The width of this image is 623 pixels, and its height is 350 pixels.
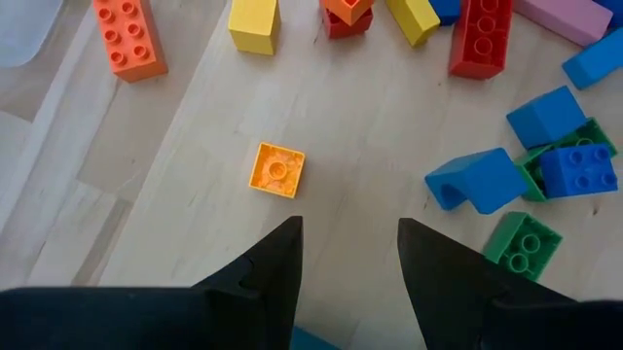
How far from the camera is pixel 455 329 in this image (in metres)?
0.07

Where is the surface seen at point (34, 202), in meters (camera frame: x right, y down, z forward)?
(-0.208, 0.018, 0.232)

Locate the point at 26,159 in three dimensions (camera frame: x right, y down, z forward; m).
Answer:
(-0.215, -0.014, 0.233)

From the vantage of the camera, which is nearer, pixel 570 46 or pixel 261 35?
pixel 261 35

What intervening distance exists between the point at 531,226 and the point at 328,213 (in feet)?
0.47

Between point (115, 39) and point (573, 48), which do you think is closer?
point (115, 39)

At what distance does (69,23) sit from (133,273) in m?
0.20

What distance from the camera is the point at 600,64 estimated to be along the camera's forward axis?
234 mm

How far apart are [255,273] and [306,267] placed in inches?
6.92

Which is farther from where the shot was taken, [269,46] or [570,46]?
[570,46]

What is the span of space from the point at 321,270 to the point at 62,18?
0.28 meters

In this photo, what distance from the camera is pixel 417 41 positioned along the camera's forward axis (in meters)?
0.24

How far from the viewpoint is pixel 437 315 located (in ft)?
0.25

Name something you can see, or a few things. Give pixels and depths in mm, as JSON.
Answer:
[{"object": "small orange block", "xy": [277, 169], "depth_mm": 219}]

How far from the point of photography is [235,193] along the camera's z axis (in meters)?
0.24

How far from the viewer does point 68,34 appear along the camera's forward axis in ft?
0.78

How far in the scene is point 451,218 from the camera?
240mm

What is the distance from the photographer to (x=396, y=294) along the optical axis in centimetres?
23.6
